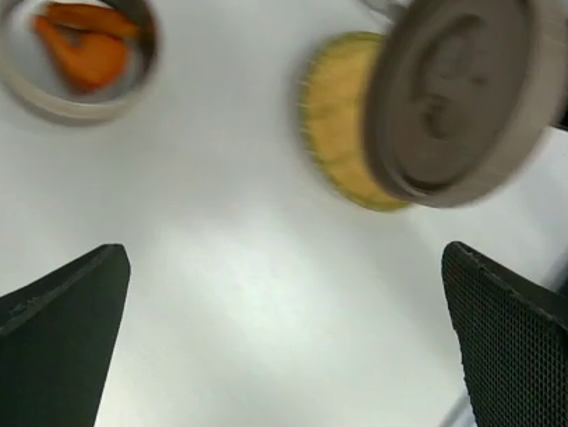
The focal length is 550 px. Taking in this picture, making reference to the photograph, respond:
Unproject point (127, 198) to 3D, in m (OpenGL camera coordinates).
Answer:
(-0.120, 0.011, -0.416)

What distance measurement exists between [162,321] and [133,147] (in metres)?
0.14

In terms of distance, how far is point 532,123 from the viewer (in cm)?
21.0

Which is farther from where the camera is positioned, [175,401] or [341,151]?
[341,151]

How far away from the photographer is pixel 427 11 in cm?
25.7

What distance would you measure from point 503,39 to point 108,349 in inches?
7.53

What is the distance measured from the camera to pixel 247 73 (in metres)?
0.48

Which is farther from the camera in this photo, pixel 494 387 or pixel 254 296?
pixel 254 296

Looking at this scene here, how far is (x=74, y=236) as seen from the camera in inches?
15.57

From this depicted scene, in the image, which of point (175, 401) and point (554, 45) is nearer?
point (554, 45)

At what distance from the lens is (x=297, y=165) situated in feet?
1.61

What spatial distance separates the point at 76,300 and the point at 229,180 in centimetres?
34.6

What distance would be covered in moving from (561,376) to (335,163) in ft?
1.33

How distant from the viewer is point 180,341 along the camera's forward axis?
1.396ft

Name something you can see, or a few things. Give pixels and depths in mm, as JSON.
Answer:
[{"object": "food", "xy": [85, 46], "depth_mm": 388}, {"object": "lunch box", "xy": [62, 109], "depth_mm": 364}]

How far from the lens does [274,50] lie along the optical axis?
49.1cm

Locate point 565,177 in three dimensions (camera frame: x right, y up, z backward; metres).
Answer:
(0.348, 0.044, -0.673)

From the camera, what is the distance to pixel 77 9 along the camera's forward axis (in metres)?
0.38
